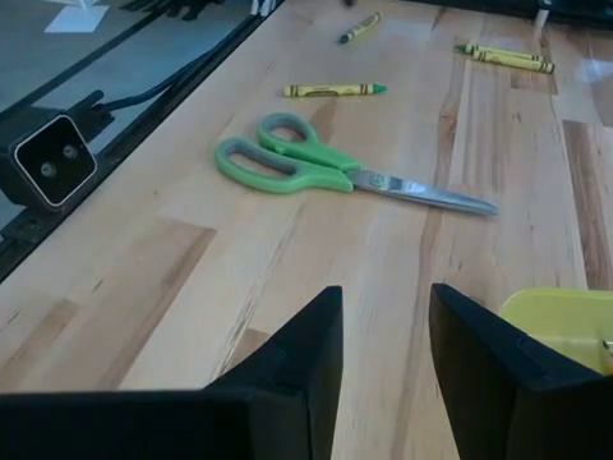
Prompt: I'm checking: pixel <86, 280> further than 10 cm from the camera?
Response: yep

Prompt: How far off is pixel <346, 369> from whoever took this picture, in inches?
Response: 7.7 in

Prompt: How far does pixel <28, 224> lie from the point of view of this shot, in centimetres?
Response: 26.0 cm

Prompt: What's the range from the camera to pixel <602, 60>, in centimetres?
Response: 40.1 cm

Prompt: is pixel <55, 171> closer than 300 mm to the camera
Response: yep

